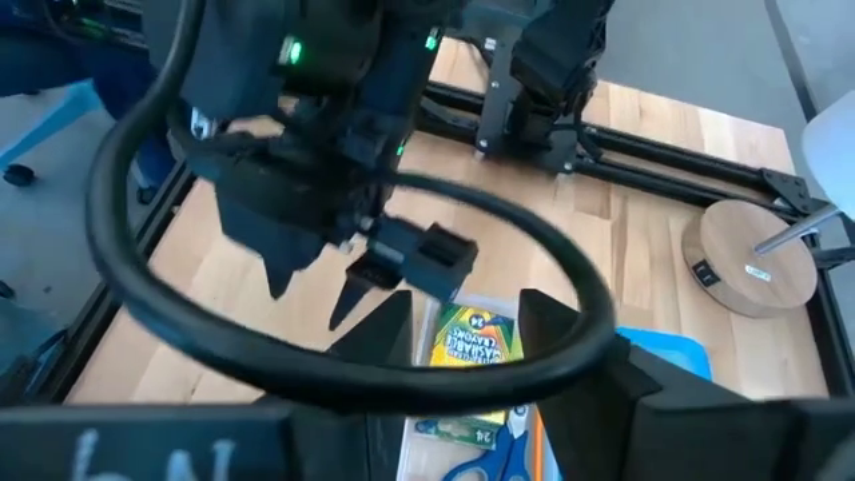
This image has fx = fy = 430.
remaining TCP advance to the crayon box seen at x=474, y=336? 0.242 meters
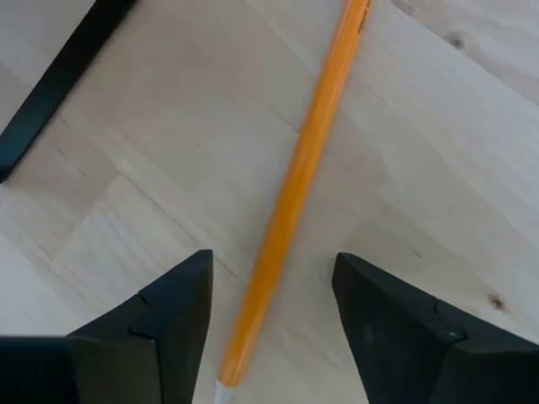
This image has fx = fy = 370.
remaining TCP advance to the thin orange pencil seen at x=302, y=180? 0.007 meters
